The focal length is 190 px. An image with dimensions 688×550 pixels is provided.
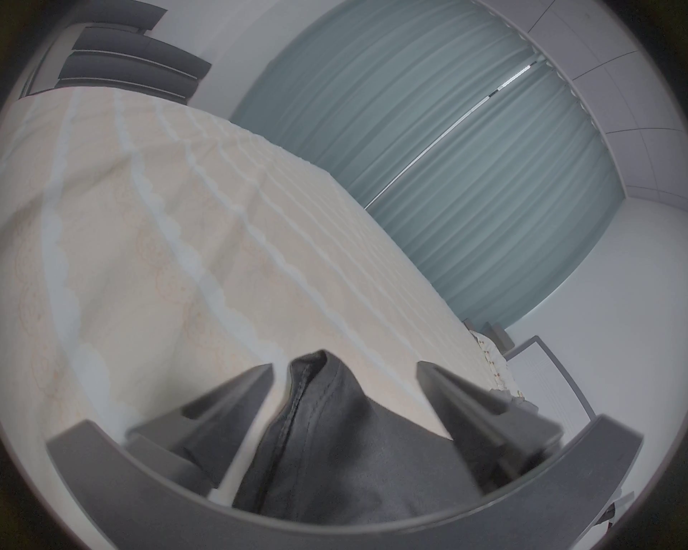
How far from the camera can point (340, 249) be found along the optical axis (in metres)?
0.30

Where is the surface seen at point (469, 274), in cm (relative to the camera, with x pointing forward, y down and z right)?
(130.5, -0.2, 101.0)

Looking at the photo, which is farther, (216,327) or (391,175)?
(391,175)

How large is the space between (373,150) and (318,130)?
0.45 metres

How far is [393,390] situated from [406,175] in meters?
1.34

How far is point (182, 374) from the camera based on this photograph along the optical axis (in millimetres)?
60

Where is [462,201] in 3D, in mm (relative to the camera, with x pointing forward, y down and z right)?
(1128, -524, 848)

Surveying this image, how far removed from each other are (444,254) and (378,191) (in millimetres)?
681

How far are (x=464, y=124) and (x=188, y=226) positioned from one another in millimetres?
1628

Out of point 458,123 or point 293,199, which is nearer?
point 293,199

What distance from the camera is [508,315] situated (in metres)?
1.38

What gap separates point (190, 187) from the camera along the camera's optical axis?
13.2cm

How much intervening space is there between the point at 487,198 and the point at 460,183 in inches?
9.30

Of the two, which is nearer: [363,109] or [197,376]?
[197,376]

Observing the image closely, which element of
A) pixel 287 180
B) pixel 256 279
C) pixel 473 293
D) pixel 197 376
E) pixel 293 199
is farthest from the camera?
pixel 473 293

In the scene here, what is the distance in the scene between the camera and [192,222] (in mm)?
114

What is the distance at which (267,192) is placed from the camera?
24.3 centimetres

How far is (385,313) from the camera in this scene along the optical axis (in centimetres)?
26.8

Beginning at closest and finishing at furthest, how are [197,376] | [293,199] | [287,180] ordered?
[197,376] < [293,199] < [287,180]

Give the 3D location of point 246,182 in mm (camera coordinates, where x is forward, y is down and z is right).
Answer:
(216, -124, -130)

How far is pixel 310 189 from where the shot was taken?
1.406 feet

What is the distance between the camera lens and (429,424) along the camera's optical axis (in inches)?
6.36
